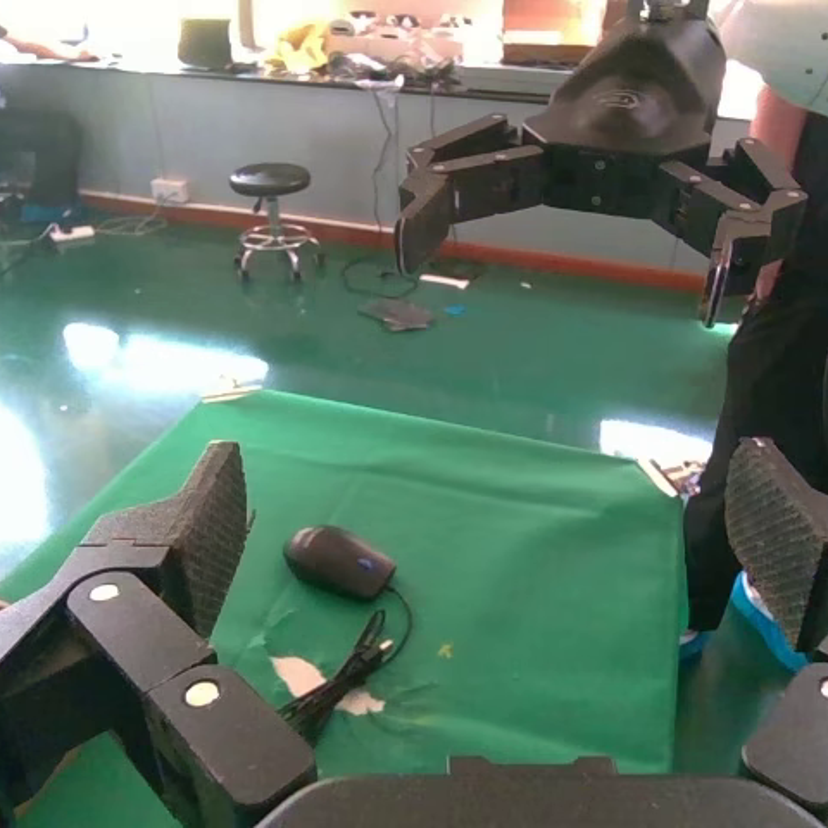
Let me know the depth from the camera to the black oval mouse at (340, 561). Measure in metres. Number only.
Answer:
0.669
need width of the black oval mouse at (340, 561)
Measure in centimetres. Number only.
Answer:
5.3
